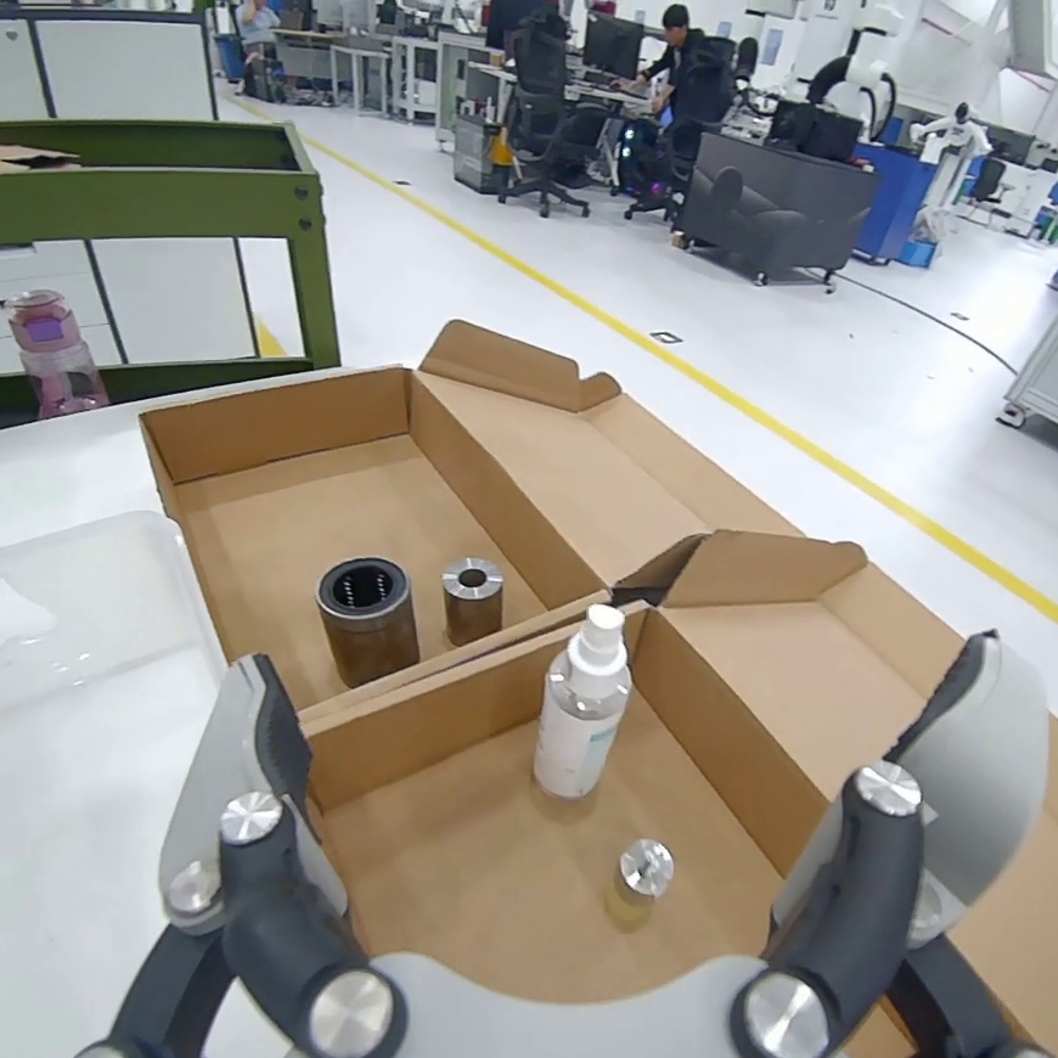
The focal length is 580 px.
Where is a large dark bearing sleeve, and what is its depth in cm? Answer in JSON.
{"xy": [369, 613], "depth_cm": 31.8}
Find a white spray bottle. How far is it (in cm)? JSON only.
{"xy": [574, 731], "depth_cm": 28.2}
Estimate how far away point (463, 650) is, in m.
0.316
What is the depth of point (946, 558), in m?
1.632
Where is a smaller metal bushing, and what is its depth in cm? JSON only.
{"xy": [471, 597], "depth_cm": 36.5}
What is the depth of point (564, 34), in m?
3.276
